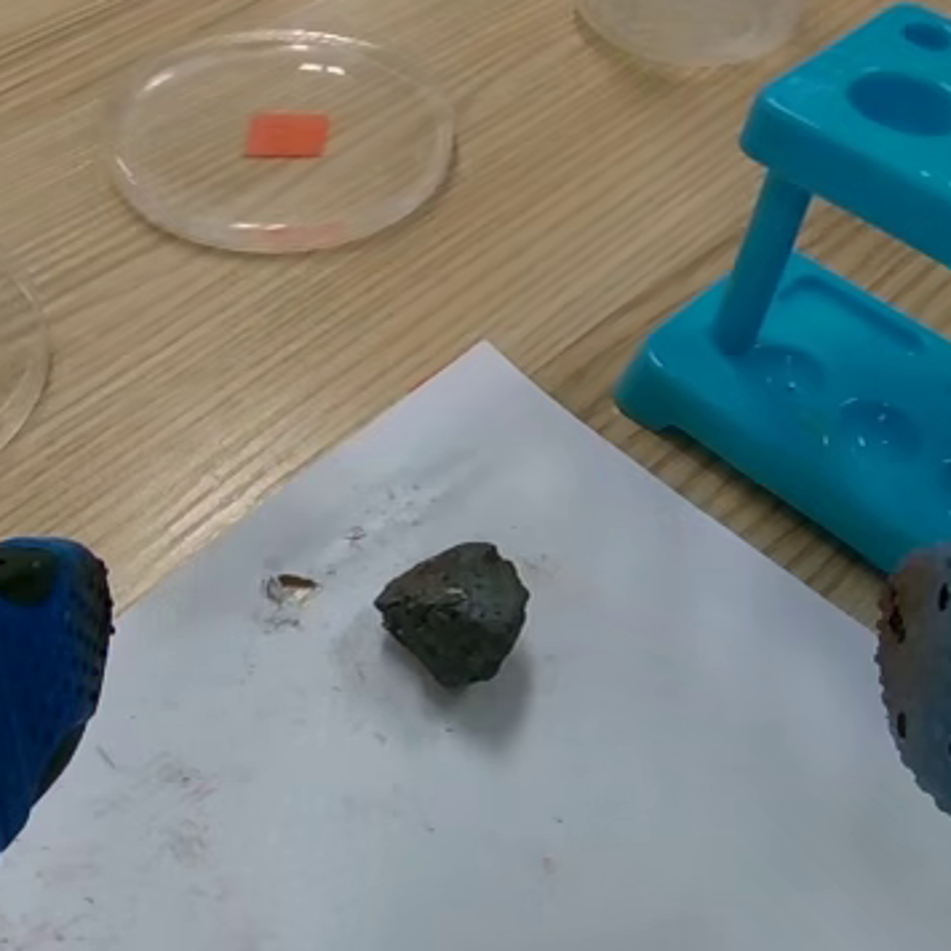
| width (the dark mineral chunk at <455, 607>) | 0.023 metres. |
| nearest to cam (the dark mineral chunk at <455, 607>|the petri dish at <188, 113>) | The dark mineral chunk. |
